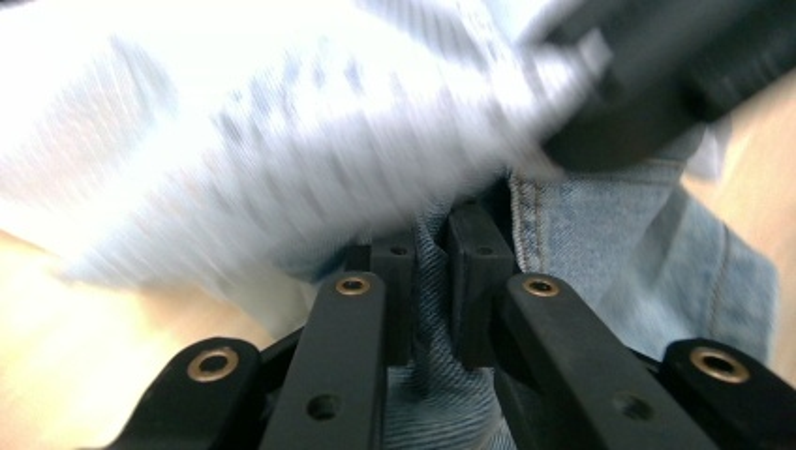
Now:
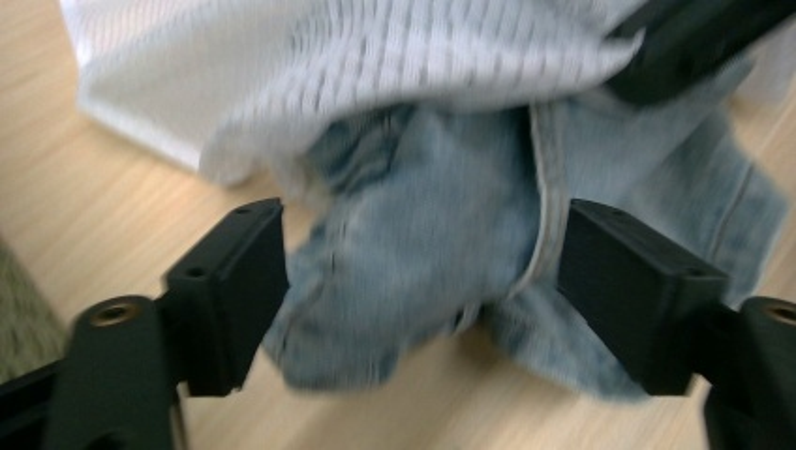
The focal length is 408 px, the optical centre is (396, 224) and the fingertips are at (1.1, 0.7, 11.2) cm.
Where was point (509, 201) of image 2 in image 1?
[438, 314]
